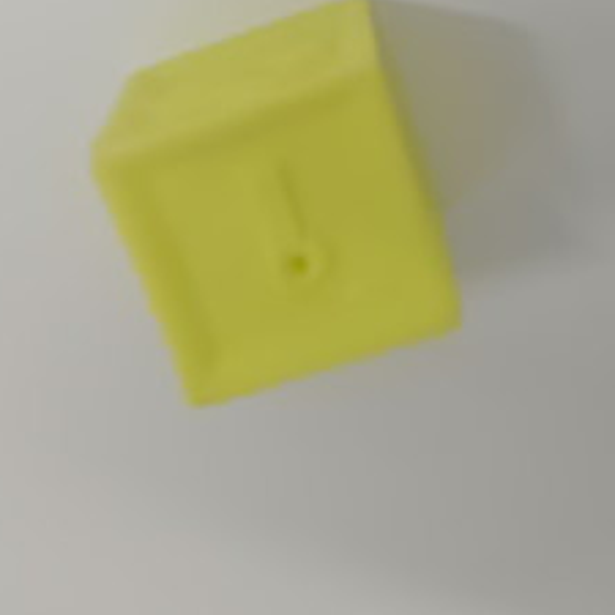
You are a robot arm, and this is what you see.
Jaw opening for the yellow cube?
53 millimetres
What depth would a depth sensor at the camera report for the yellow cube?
241 millimetres
